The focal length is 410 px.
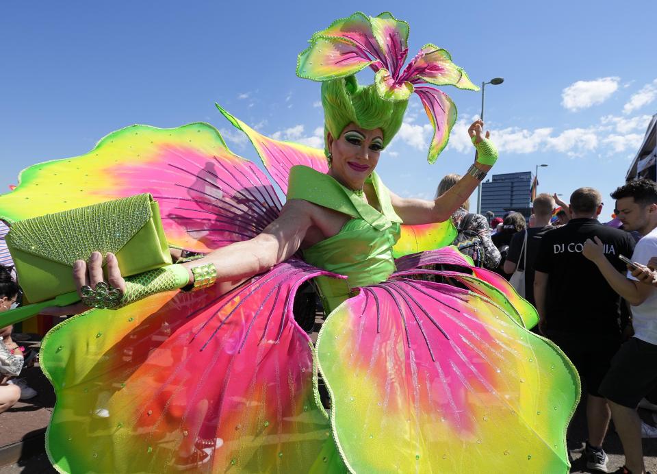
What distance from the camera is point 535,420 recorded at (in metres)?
1.07

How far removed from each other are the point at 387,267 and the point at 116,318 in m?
0.98

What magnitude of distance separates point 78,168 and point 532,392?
1652 millimetres

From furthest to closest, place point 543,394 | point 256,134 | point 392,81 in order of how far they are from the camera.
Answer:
point 256,134 > point 392,81 > point 543,394

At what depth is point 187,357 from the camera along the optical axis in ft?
3.64

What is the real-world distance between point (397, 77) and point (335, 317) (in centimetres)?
96

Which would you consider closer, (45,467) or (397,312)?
(397,312)

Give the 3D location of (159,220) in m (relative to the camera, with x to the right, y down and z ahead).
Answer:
(-0.39, -0.04, 0.93)

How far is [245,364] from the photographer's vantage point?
42.6 inches

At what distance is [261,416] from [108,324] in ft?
1.72

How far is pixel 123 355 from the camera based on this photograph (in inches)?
44.0

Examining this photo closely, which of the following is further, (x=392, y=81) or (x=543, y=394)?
(x=392, y=81)

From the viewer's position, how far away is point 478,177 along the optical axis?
1.90 m

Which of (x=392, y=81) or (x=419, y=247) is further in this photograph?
(x=419, y=247)

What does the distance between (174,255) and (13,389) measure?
2.20 meters

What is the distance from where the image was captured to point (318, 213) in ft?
4.90

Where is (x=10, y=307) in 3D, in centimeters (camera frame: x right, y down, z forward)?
(-238, 52, 303)

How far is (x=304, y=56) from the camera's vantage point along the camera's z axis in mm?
1400

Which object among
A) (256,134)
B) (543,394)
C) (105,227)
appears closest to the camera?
(105,227)

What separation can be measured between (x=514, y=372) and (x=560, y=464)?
23 centimetres

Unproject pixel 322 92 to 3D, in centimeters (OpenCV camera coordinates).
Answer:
(-2, -56, 159)

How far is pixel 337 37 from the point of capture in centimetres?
144

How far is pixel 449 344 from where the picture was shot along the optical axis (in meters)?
1.17
